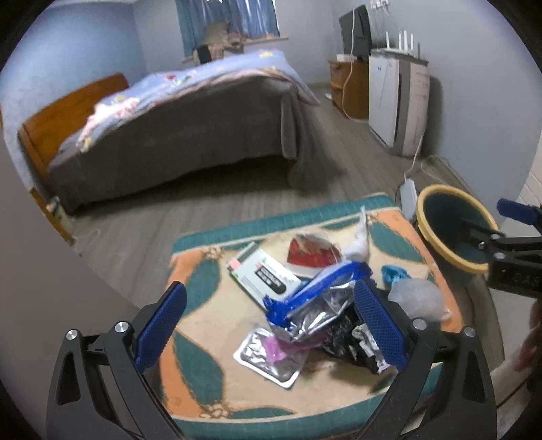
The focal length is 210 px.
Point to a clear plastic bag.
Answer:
[420, 298]

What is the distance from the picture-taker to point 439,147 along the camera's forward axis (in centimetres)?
81.3

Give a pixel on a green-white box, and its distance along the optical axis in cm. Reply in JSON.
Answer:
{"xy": [268, 274], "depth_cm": 33.3}

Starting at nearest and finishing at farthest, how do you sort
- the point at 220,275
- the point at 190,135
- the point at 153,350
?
the point at 153,350 < the point at 220,275 < the point at 190,135

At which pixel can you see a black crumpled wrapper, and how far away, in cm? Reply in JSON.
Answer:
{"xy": [349, 342], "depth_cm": 20.4}

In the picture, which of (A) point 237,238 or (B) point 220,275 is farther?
(A) point 237,238

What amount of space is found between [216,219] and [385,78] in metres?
1.122

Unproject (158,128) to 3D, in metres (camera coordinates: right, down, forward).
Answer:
(-0.512, -0.430, 0.775)

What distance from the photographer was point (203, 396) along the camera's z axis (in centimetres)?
21.4

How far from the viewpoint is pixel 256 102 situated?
27.37 inches

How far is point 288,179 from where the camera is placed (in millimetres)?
882

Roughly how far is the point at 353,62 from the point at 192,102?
1237mm

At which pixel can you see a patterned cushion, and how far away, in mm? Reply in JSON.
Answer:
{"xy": [203, 305], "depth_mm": 329}

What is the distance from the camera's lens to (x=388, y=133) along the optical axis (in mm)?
967

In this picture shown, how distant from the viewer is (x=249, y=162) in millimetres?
1108

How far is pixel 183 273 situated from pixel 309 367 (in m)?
0.282

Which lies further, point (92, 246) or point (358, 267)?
point (92, 246)

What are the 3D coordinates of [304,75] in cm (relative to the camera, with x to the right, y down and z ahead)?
(48.5, -219.1, 249.8)

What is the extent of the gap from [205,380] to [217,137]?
0.825m

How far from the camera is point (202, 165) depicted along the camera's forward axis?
0.891 m

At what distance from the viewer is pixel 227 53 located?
2.229m

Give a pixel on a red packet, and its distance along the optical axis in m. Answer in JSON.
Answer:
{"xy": [312, 254], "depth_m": 0.331}

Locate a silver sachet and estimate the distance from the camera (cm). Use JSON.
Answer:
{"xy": [259, 356], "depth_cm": 25.4}
